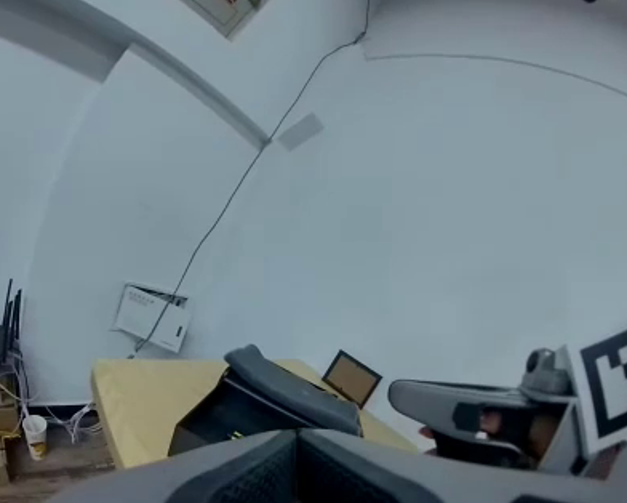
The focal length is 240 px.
Query: Where in the image can you see any box?
Result: (256, 401)
